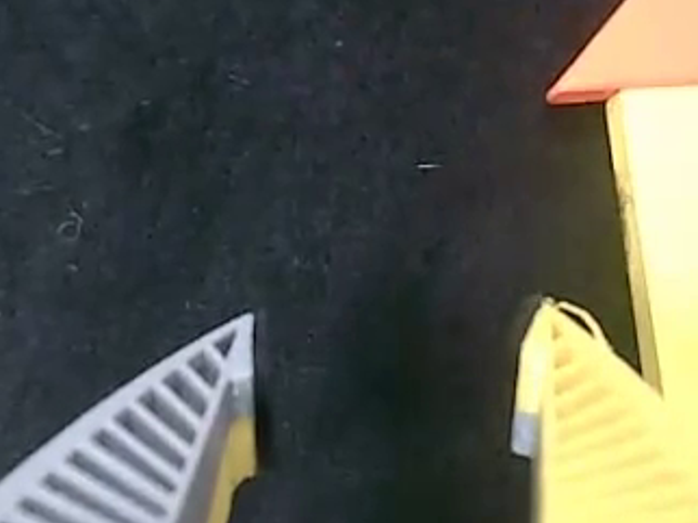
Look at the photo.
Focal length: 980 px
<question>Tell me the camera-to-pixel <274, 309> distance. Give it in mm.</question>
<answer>About 171 millimeters.</answer>
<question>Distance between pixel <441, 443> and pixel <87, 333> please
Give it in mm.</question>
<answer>Just about 63 millimeters.</answer>
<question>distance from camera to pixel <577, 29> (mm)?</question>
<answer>I'd say 183 millimeters.</answer>
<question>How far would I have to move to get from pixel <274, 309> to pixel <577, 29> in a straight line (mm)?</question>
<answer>~77 millimeters</answer>
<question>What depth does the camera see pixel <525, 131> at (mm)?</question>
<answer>The camera is 179 millimeters from pixel <525, 131>.</answer>
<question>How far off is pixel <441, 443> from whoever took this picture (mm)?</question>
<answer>Pixel <441, 443> sits about 171 millimeters away.</answer>
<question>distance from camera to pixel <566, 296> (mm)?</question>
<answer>Depth: 176 millimeters.</answer>
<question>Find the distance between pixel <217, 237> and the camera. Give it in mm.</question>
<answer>Roughly 171 millimeters.</answer>
